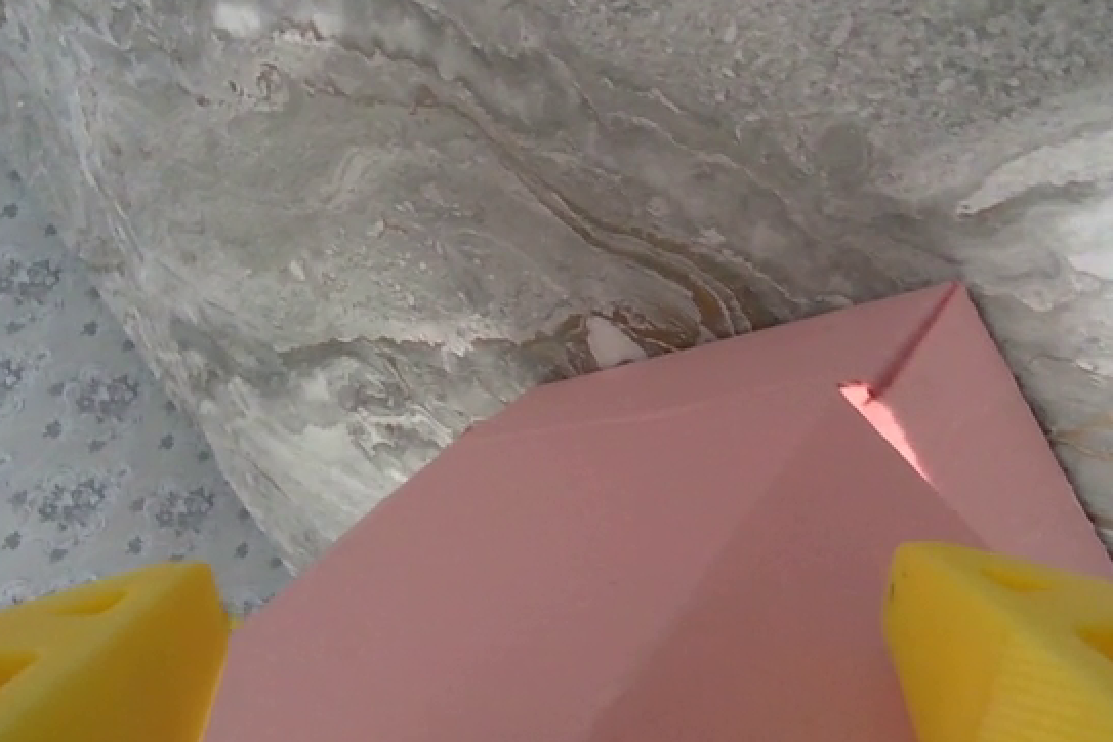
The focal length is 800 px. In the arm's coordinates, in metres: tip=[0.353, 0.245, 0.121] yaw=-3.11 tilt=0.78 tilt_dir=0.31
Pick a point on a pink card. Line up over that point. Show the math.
Pink card: at (704, 509)
Going straight down, the gripper lands at: (920, 228)
Error right in the picture ≈ 0.000 m
Error up in the picture ≈ -0.016 m
Picture right, in the arm's axes = (cos(yaw), sin(yaw)) = (cos(-3.11), sin(-3.11)) = (-1.000, -0.032)
Picture up, in the arm's axes = (-sin(yaw), cos(yaw)) = (0.032, -1.000)
Move = error right × picture right + error up × picture up = 0.000 × (-1.000, -0.032) + (-0.016) × (0.032, -1.000) = (-0.001, 0.016) m
Goal = tip + move = (0.353, 0.245) + (-0.001, 0.016) = (0.352, 0.261) m
Distance to move = √((-0.001)² + 0.016²) = 0.016 m
Lined up already (within 0.02 m)? 0.016 < 0.02, so yes
